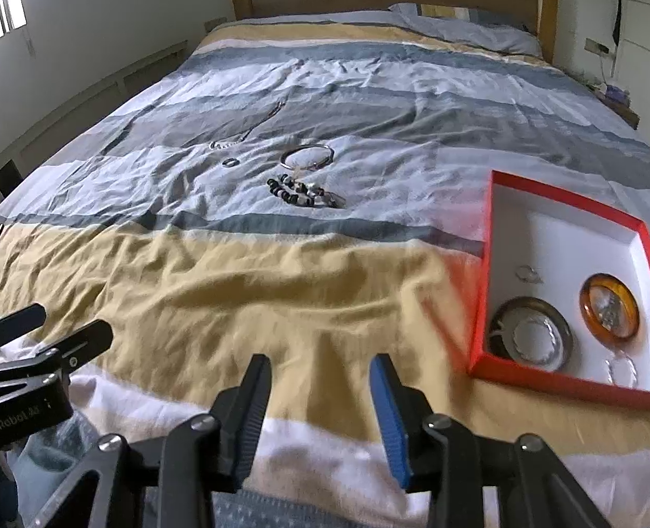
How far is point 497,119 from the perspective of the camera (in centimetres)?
45.8

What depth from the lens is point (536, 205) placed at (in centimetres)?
28.4

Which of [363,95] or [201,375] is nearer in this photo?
[201,375]

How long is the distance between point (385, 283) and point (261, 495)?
6.98 inches

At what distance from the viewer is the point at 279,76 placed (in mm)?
701

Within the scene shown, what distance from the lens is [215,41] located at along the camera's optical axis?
1188 millimetres

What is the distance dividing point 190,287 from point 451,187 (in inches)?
11.19

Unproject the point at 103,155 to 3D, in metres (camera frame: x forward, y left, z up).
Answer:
(0.518, 0.457, 0.232)

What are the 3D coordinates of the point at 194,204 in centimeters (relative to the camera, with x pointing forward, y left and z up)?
(35.0, 15.3, 7.2)

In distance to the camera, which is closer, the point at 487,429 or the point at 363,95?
the point at 487,429

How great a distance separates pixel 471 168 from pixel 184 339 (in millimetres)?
361

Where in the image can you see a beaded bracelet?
(302, 193)

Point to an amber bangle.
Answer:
(608, 308)

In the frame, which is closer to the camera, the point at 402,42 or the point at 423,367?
the point at 423,367

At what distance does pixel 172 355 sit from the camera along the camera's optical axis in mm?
208

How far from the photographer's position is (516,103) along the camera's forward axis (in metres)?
0.53

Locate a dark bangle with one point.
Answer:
(530, 334)

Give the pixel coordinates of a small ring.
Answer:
(231, 163)

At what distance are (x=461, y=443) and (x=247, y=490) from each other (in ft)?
0.42

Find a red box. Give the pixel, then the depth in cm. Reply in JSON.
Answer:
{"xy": [481, 303], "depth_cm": 20.0}

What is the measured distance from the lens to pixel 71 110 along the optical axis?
104.6 cm

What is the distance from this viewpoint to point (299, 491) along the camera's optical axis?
0.437 feet

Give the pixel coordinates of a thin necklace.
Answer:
(244, 134)
